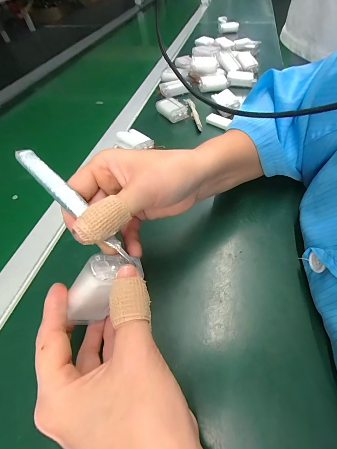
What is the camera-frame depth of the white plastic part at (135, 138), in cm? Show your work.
Opposite edges: (116, 141), (154, 142)
Real size across the view ≈ 6.3 cm
Size in pixels = √((154 − 116)² + (142 − 141)²) = 38 px
Focal length ≈ 230 px
Distance from the camera = focal length × real size ÷ size in pixels = 230 × 6.3 ÷ 38 = 38.1 cm
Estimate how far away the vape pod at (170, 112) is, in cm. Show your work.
Opposite edges: (159, 100), (184, 119)
Real size across the view ≈ 6.2 cm
Size in pixels = √((184 − 159)² + (119 − 100)²) = 31 px
Distance from the camera = focal length × real size ÷ size in pixels = 230 × 6.2 ÷ 31 = 46.0 cm
